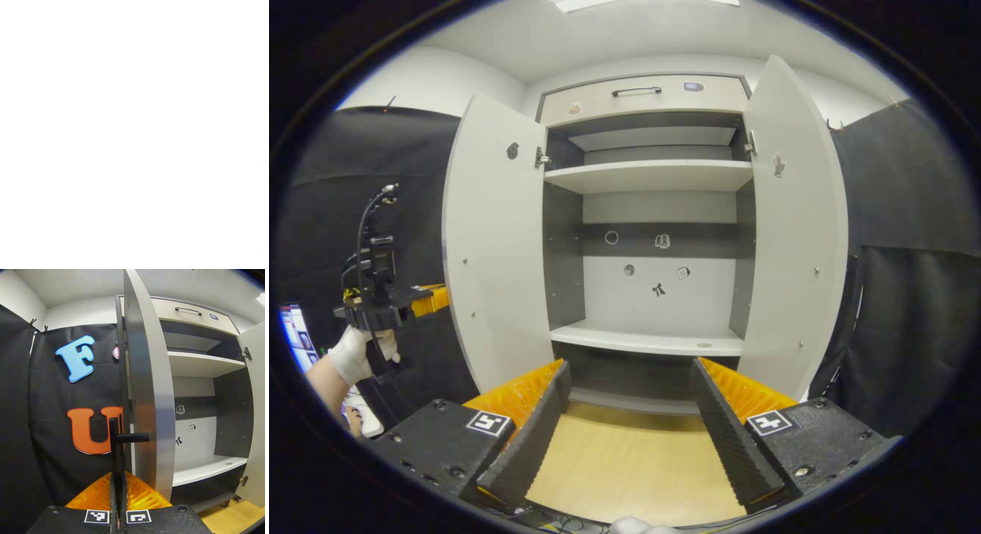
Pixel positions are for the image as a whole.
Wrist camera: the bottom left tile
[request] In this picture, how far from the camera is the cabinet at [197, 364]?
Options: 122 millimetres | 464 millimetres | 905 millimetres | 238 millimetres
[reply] 464 millimetres
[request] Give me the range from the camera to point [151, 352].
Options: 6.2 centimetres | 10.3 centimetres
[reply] 10.3 centimetres
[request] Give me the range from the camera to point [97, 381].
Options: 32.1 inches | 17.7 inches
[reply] 32.1 inches
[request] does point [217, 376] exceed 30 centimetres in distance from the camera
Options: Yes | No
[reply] Yes
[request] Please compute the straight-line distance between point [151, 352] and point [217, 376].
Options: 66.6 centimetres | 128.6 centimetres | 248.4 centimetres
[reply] 66.6 centimetres
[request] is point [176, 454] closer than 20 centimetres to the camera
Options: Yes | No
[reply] No
